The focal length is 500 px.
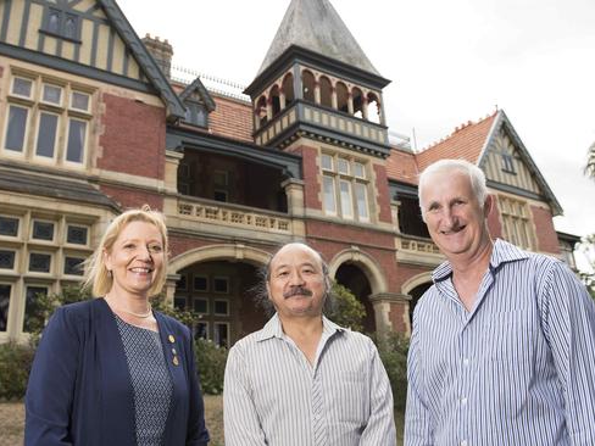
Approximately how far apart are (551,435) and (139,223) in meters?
2.23

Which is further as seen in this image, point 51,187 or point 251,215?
point 251,215

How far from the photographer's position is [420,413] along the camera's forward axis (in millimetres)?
2446

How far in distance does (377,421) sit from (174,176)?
1181 cm

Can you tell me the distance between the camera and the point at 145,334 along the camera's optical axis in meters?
2.65

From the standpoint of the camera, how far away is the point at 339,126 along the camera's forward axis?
17.4 meters

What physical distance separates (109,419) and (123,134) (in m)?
11.7

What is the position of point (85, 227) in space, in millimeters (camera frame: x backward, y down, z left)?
(-11177, 96, 4779)

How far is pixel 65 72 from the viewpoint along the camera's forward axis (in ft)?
40.5

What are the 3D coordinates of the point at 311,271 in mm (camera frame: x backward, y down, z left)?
(-2967, 286, -83)

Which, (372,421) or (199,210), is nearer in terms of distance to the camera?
(372,421)

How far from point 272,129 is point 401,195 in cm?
572

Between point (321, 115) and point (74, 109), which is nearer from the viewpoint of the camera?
point (74, 109)

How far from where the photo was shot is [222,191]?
56.6 feet

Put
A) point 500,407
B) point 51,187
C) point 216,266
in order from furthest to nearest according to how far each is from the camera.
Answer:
1. point 216,266
2. point 51,187
3. point 500,407

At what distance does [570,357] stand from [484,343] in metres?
0.32

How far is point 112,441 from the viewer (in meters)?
2.23

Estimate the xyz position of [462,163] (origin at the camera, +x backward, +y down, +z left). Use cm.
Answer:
(-245, -29, -81)

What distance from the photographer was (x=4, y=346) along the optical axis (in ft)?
28.1

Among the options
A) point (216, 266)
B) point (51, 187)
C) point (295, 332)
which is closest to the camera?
point (295, 332)

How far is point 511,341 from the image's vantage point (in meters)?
2.05

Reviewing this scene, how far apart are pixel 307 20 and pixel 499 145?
34.6 feet

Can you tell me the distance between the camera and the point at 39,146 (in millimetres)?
11771
